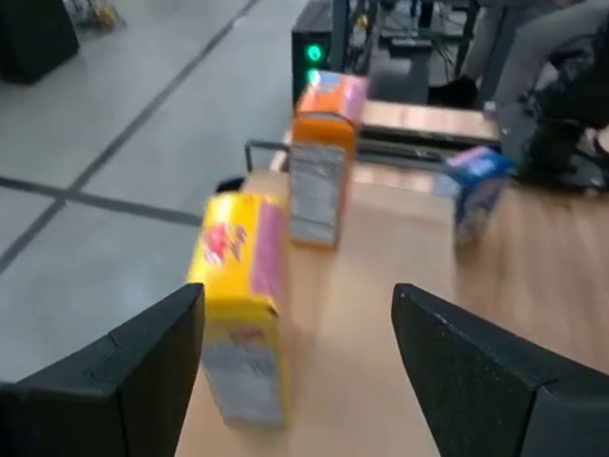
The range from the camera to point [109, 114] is 248.9 cm.
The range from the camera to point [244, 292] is 16.3 cm.
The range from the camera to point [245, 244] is 17.9 cm.
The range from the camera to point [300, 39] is 207.6 cm.
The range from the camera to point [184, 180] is 203.0 cm.
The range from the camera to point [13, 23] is 254.6 cm.
